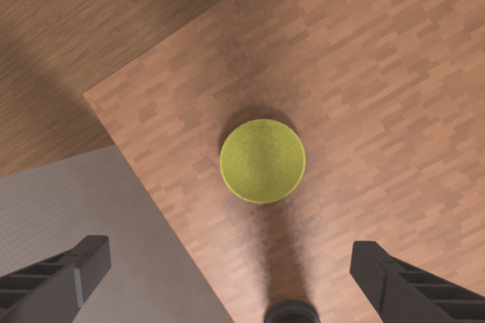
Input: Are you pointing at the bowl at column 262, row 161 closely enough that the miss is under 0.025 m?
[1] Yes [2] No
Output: [2]
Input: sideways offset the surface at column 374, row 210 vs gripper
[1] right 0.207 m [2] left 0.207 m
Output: [1]
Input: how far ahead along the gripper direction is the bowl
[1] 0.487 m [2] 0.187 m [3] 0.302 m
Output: [3]
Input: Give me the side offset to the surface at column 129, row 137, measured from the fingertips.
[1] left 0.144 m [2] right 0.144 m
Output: [1]
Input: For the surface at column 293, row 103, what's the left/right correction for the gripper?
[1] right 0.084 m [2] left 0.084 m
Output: [1]
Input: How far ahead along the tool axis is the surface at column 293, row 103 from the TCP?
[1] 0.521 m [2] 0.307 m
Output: [2]
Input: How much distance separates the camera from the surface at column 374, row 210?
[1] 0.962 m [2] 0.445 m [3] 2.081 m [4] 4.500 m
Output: [2]
